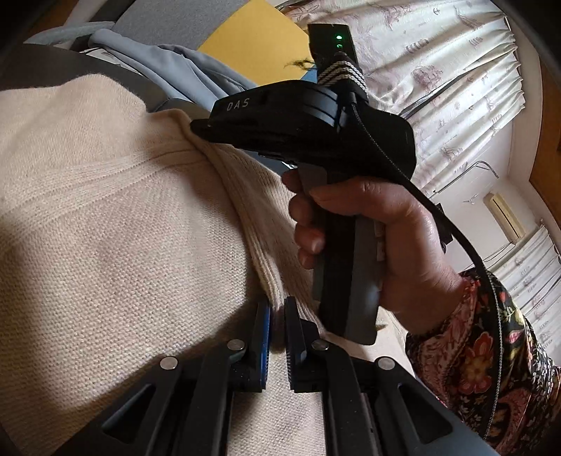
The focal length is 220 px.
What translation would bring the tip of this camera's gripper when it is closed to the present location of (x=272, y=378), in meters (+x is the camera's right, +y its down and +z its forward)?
(-0.001, 0.033, -0.036)

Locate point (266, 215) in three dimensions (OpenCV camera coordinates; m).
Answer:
(-0.007, -0.022, 0.159)

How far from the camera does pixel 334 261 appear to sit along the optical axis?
0.131m

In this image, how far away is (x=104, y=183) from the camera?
3.37 inches

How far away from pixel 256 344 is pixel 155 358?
0.042 metres

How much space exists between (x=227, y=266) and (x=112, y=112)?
14.2cm

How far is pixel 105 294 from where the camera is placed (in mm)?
64

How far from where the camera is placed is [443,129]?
3.170ft

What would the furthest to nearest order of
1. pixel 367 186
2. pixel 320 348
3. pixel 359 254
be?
pixel 359 254 > pixel 367 186 > pixel 320 348

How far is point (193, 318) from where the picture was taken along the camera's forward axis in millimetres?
87

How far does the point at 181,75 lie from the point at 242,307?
1.936ft

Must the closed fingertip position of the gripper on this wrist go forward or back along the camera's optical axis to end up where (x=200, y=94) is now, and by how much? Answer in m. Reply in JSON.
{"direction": "forward", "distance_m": 0.298}

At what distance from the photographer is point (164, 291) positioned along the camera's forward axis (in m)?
0.084

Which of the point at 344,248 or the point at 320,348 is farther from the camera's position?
the point at 344,248

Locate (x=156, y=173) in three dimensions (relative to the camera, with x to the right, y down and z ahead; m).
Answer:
(-0.076, -0.045, 0.116)

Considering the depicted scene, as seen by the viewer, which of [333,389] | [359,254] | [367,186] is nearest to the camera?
[333,389]

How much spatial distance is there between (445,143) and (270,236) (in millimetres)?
1724

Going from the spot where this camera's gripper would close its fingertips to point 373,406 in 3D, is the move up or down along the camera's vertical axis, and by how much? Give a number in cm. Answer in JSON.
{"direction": "down", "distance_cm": 1.9}

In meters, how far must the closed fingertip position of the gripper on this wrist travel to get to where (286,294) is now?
0.009

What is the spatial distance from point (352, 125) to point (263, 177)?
0.111 m

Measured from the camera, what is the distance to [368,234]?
11.9 centimetres

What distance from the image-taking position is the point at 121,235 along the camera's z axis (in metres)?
0.081

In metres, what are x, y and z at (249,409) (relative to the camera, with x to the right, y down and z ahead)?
(-0.012, 0.076, 0.078)

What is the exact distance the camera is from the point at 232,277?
116 mm

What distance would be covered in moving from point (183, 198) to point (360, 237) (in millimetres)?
109

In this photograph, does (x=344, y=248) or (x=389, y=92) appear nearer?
(x=344, y=248)

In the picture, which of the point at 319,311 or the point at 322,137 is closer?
the point at 322,137
